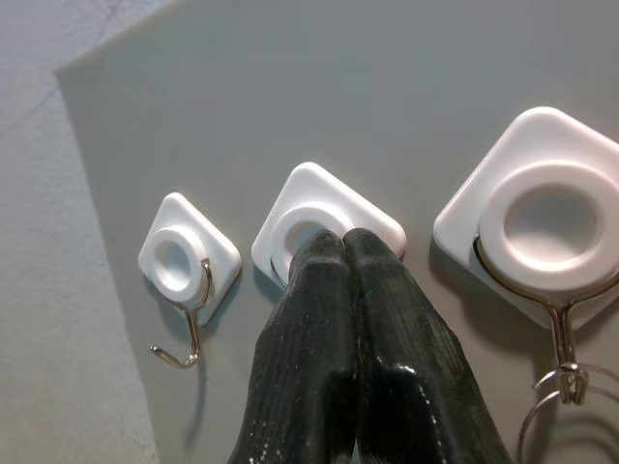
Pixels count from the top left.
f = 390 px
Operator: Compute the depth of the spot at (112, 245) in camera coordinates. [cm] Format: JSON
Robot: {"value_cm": 17.9}
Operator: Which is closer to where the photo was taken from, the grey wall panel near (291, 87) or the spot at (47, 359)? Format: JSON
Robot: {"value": "grey wall panel near (291, 87)"}
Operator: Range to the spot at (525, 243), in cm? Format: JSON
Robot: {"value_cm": 8.8}
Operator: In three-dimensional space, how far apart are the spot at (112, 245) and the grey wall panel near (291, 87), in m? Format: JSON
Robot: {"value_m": 0.115}
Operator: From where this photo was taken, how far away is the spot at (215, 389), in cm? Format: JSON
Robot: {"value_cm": 15.8}
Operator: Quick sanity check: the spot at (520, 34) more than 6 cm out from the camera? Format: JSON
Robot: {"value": true}
